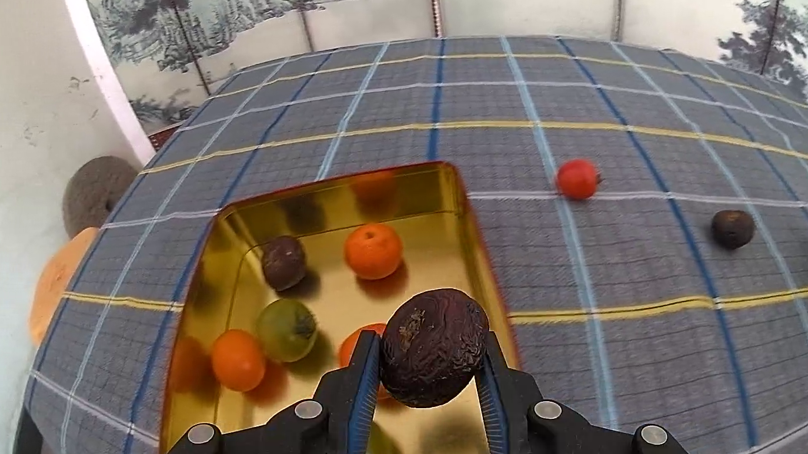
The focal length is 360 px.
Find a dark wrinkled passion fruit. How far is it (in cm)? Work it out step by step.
Position in the image: (435, 338)
Endpoints: (389, 319), (472, 375)
Apparent span = √((472 - 389)² + (375 - 319)²) = 100 px
Real span ≈ 3.0 cm
Distance from the camera = focal length · real span / apparent span = 360 · 3.0 / 100 = 10.8 cm
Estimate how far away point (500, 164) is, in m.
0.31
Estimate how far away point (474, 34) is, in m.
0.85
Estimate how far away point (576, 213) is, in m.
0.26
